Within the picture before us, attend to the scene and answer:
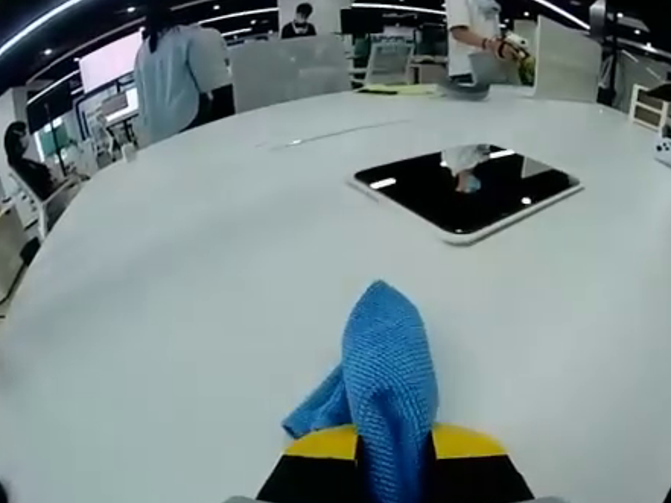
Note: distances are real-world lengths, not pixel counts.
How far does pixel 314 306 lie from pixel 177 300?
108mm

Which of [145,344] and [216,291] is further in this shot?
[216,291]

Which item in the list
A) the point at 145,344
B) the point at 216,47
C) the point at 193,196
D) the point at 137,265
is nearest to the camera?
the point at 145,344

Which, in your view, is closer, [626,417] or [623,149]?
[626,417]

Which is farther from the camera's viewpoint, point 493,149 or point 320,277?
point 493,149

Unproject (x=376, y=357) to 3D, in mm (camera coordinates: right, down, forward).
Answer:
(14, 38, 111)

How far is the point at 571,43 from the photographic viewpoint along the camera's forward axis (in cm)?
90.3

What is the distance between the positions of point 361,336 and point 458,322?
69 millimetres

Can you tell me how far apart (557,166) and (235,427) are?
1.505 ft

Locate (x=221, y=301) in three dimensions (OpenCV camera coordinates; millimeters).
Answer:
(-78, 32, 207)

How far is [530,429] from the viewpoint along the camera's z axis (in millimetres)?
106

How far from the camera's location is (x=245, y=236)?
0.900 ft

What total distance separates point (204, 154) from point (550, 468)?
65.7cm

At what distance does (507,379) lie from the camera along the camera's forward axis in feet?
0.426

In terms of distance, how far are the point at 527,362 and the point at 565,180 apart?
276mm

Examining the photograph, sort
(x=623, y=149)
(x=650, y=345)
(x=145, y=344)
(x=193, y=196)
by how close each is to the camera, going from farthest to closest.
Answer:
1. (x=623, y=149)
2. (x=193, y=196)
3. (x=145, y=344)
4. (x=650, y=345)

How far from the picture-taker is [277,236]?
0.871 feet

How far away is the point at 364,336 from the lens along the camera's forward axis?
12.5 cm

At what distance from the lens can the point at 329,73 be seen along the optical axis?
3.780 ft

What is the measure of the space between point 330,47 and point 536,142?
0.996m

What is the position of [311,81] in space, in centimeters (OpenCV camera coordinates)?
(-11.6, -67.0, 114.1)

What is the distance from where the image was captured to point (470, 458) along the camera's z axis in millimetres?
69

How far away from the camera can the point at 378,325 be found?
0.128 meters
